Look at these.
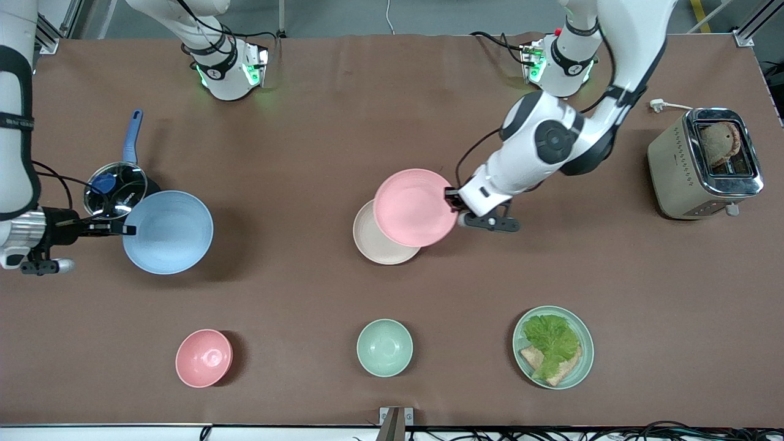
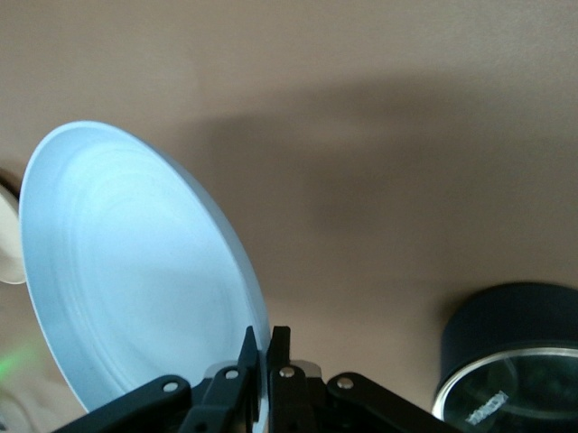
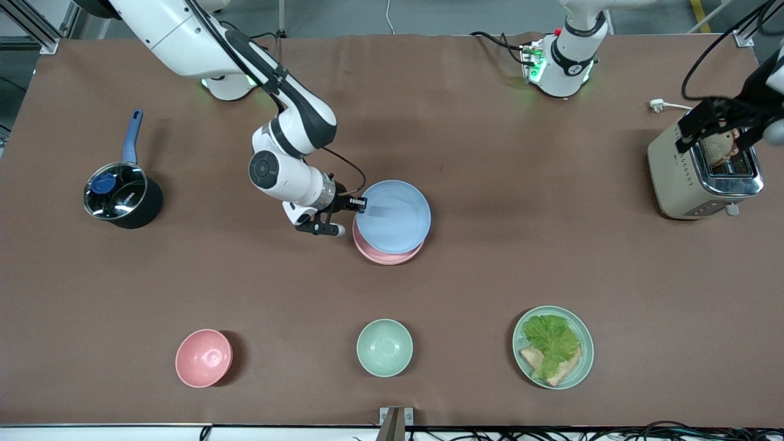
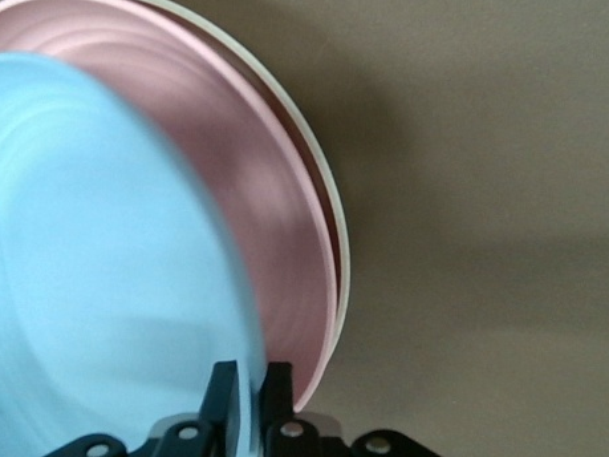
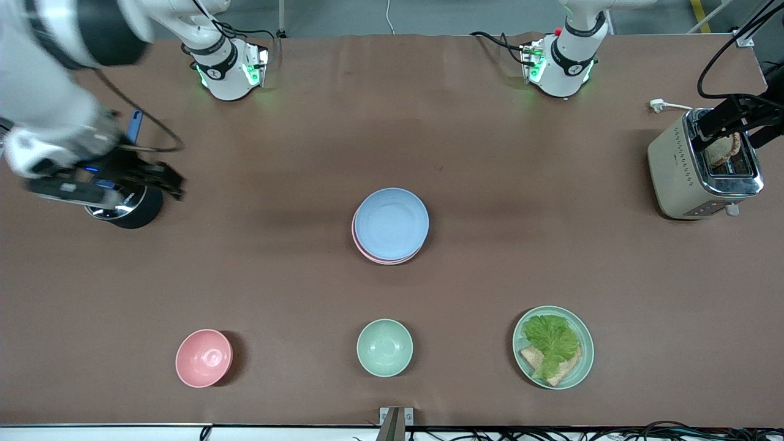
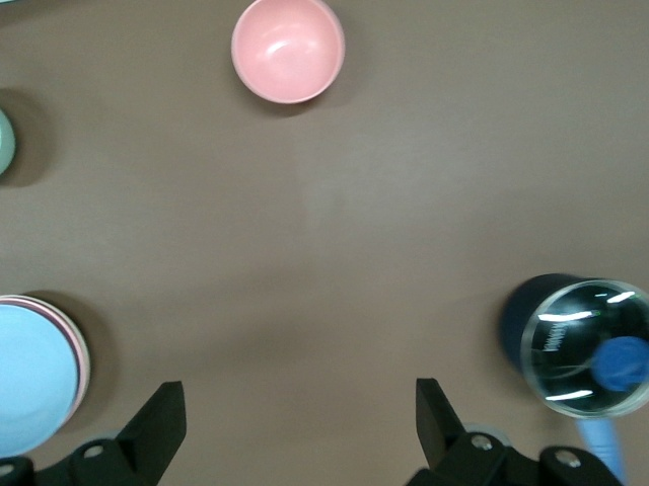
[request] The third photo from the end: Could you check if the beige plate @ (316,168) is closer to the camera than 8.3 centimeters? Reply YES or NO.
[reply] NO
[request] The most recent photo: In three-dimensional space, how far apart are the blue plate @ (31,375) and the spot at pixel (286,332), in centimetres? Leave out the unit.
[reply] 34.5
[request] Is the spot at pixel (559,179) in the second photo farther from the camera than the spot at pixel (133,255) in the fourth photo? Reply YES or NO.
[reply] YES
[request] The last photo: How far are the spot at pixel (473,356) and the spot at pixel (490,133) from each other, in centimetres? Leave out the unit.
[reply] 31.3
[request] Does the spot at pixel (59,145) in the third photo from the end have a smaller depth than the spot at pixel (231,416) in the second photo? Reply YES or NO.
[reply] NO
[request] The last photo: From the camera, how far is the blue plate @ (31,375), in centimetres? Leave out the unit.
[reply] 52.3
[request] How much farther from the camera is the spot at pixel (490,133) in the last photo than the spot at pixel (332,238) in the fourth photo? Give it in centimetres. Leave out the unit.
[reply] 35.8
